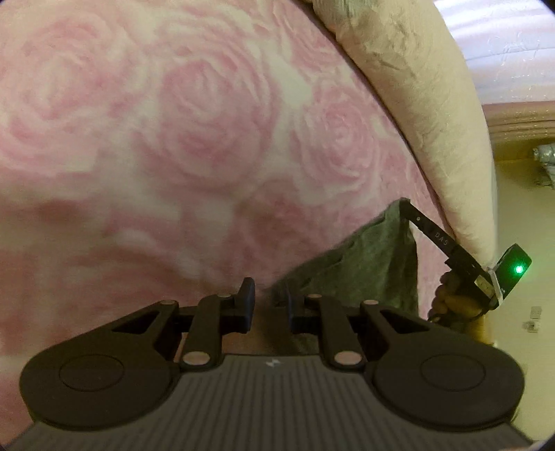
**Guess how far the dark green cloth at pixel (367, 263) is from the lens. (in inches) Use a full sentence. Don't guess: give missing if it isn't shown.**
Looking through the camera, the dark green cloth at pixel (367, 263) is about 10.2 inches away.

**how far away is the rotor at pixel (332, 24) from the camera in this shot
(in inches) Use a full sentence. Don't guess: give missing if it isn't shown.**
missing

**How far is the pink rose-patterned bedspread at pixel (173, 138) from the surface at (447, 77) (inches)? Use a full sentence. Don't guess: give missing if it isn't shown.**
The Euclidean distance from the pink rose-patterned bedspread at pixel (173, 138) to the surface at (447, 77) measures 14.9 inches.

